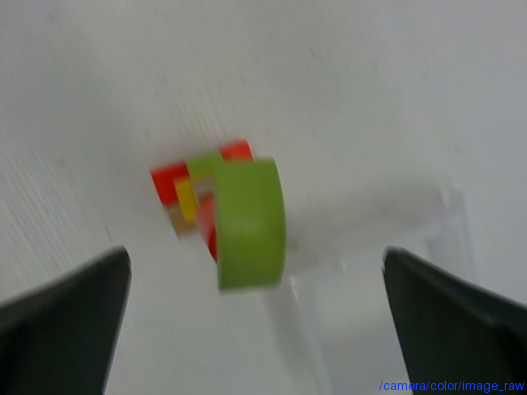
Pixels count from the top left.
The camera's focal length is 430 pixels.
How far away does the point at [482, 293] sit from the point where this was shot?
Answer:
0.099 m
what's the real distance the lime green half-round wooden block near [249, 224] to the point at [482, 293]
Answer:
0.083 m
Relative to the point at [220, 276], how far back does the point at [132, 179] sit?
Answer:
0.162 m
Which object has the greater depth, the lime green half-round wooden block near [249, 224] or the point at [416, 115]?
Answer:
The point at [416, 115]
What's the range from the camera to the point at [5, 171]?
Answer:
0.301 m
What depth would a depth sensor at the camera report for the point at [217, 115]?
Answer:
0.335 m
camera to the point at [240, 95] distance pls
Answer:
0.337 m
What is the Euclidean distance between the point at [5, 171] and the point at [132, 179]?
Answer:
0.088 m
